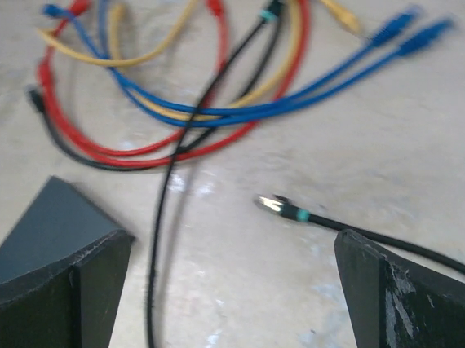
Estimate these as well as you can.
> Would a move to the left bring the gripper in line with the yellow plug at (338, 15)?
nope
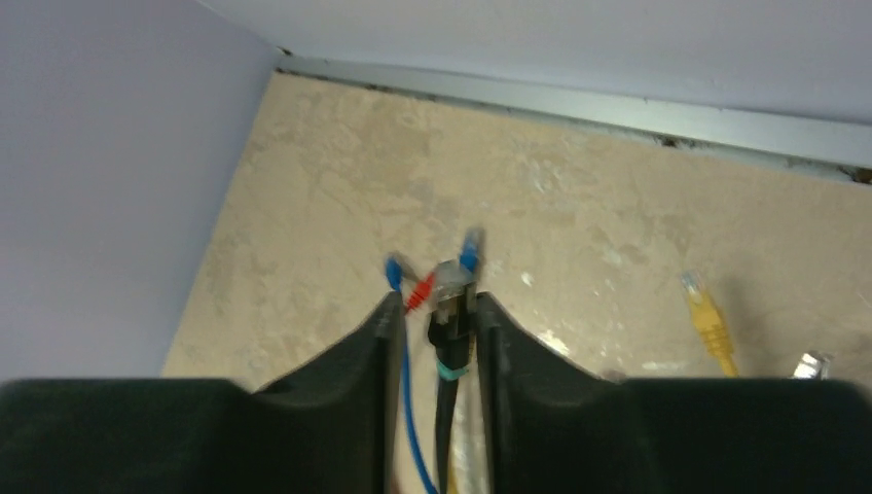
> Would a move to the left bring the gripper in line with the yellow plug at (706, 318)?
nope
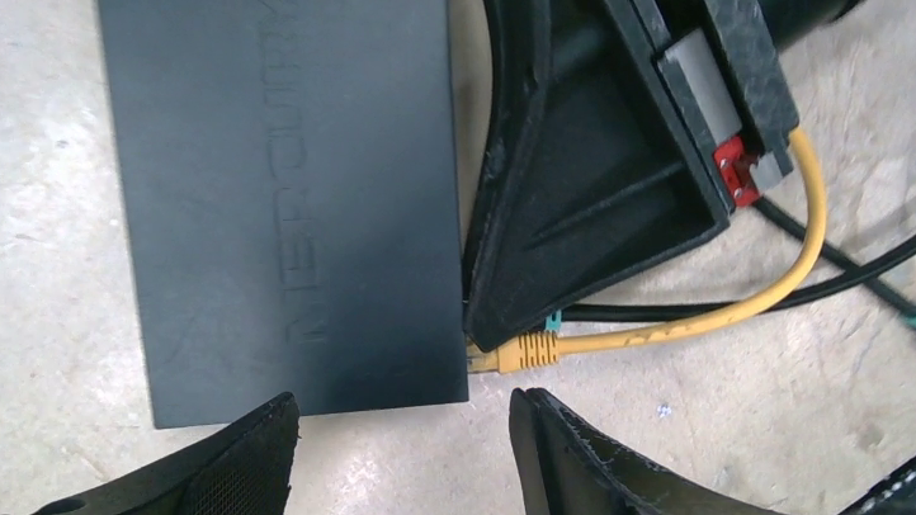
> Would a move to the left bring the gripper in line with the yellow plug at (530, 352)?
nope
